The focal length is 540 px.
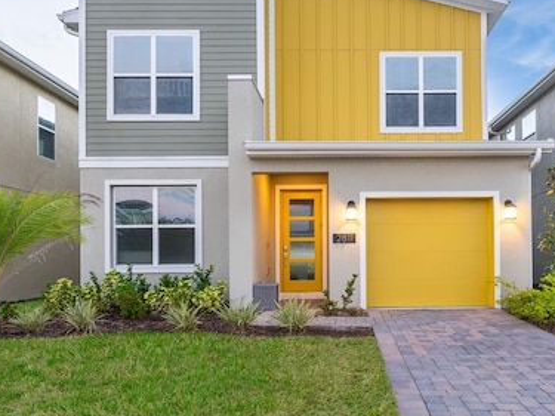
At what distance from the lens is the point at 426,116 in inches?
433

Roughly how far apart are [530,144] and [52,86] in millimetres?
12272

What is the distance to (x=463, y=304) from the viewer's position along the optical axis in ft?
33.0

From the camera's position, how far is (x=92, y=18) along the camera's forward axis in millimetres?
10123

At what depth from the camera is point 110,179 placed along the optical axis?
1015cm

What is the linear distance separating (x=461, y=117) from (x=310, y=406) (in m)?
7.87

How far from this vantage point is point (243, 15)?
10219mm

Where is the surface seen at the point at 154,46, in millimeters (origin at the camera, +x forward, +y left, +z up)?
(10210, 2391, 3142)

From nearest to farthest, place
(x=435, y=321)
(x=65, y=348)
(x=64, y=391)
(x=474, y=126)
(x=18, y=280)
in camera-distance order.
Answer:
(x=64, y=391)
(x=65, y=348)
(x=435, y=321)
(x=474, y=126)
(x=18, y=280)

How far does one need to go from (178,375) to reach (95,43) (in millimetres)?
7027

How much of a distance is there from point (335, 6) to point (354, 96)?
1.95 m

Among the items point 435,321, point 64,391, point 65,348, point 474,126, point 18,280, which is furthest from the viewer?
point 18,280

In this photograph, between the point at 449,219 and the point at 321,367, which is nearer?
the point at 321,367

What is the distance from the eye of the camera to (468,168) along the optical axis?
9819 millimetres

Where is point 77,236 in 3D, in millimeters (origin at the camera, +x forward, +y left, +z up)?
(8699, 3250, -450)

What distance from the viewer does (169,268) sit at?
10.2 metres

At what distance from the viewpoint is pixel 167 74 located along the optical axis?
10219 mm

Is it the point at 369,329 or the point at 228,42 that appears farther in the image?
the point at 228,42

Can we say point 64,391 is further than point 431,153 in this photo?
No

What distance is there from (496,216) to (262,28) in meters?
5.61

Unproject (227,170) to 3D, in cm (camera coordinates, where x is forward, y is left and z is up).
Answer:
(1020, 96, 72)

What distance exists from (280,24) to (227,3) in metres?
1.33

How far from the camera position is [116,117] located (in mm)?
10153
